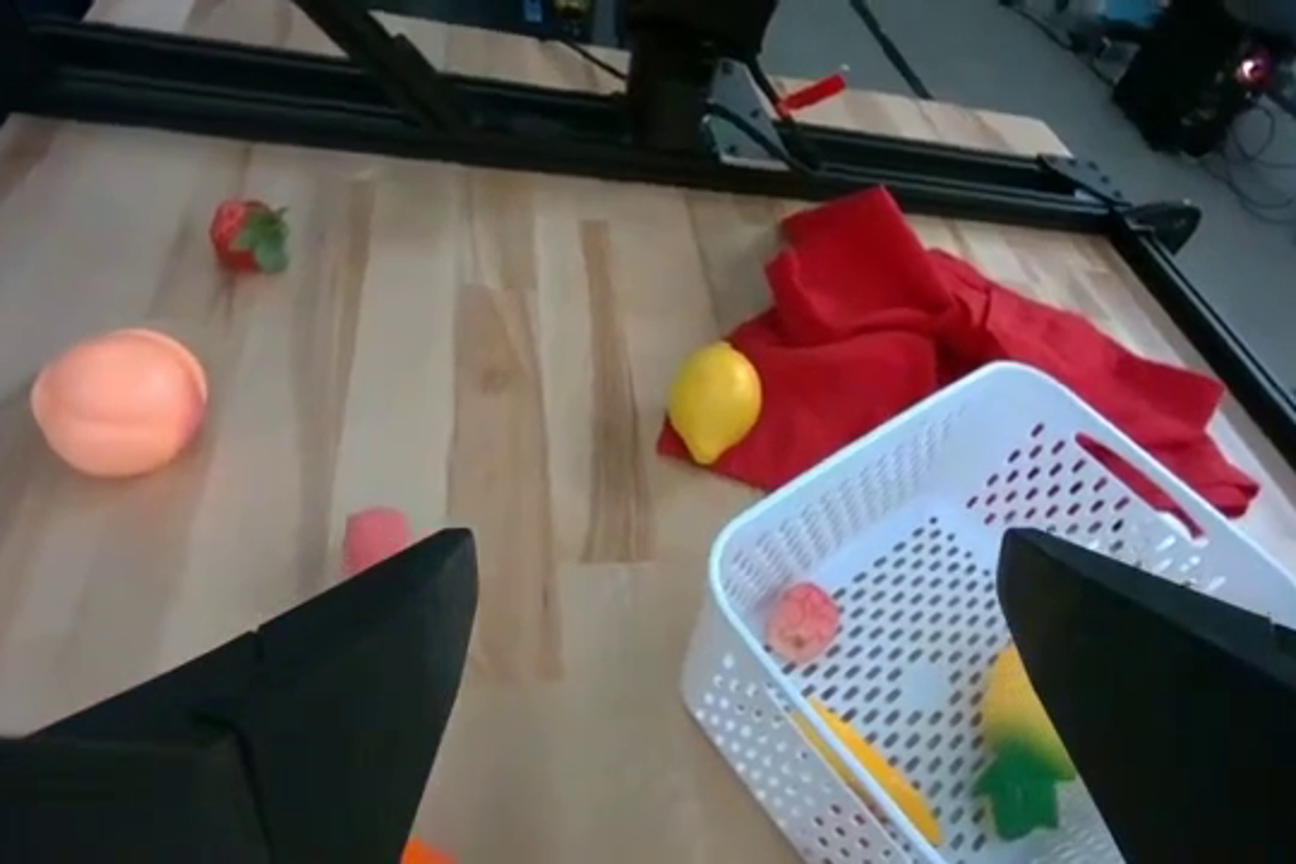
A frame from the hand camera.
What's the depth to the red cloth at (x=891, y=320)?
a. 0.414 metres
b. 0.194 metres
a
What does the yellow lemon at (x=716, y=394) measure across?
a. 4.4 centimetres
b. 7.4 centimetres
a
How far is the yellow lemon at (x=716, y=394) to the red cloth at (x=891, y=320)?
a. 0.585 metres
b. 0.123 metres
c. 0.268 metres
b
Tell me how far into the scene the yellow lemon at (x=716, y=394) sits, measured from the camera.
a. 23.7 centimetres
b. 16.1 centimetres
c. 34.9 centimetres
c
